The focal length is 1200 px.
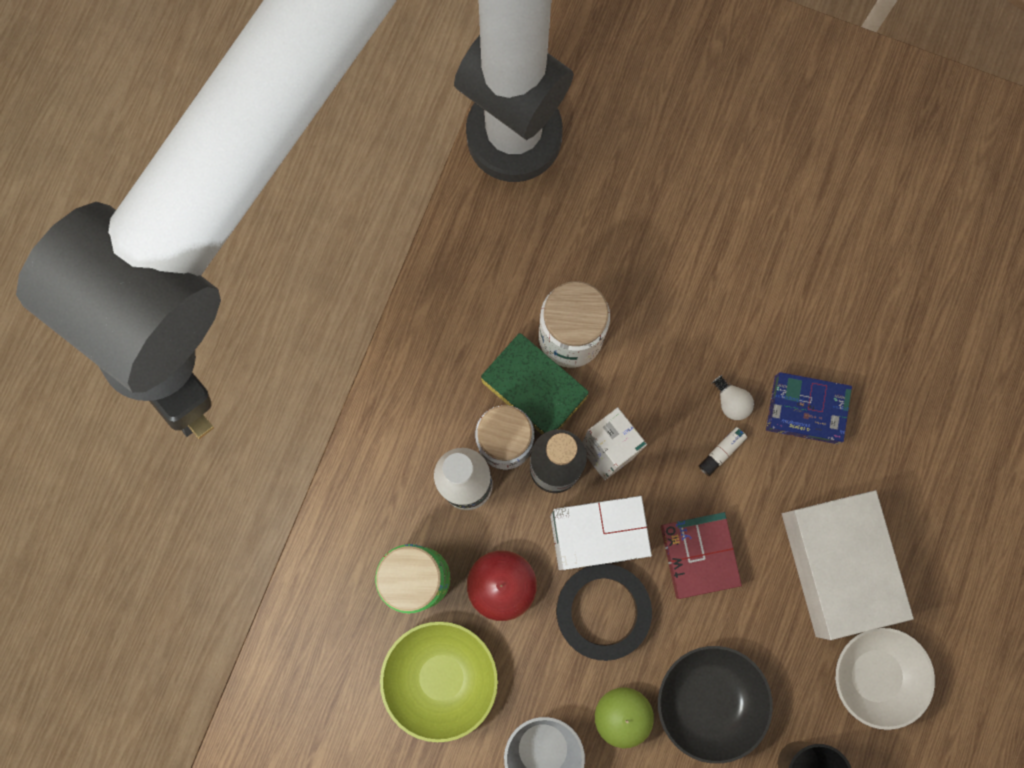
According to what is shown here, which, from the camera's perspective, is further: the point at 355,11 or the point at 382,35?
the point at 382,35

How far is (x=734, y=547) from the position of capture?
1.416m

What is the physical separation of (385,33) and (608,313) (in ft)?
3.839

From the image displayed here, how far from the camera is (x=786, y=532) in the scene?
1419 mm

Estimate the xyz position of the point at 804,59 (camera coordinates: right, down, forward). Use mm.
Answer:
(367, -407, 1510)

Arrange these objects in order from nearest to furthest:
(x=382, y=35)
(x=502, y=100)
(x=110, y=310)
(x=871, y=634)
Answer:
(x=110, y=310), (x=502, y=100), (x=871, y=634), (x=382, y=35)

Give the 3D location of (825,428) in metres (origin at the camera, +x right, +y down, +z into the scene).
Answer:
(0.367, 0.052, 1.408)

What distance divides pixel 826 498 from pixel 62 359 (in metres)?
1.418

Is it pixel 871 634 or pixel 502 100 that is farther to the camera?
pixel 871 634

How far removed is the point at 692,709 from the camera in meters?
1.384

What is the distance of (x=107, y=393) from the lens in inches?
85.44

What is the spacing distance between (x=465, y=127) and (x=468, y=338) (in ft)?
0.878

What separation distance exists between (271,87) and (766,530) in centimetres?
86.8

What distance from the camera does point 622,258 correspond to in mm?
1471

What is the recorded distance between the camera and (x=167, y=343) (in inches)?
31.71

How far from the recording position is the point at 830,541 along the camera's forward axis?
134.9 cm

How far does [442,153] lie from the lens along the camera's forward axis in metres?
2.237
